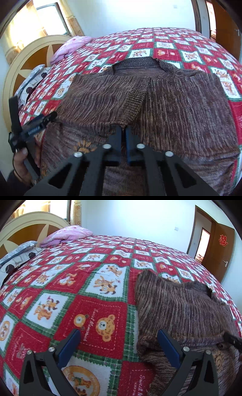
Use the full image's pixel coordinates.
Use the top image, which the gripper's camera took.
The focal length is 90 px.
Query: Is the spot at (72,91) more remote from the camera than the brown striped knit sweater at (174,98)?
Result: yes
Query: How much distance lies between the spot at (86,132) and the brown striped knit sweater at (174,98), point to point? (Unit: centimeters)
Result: 15.9 cm
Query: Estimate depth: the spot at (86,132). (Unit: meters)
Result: 0.146 m
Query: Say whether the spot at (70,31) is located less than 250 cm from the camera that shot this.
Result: yes
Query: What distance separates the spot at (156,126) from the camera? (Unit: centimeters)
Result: 11.7 cm
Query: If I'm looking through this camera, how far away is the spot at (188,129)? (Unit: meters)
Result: 0.098 m
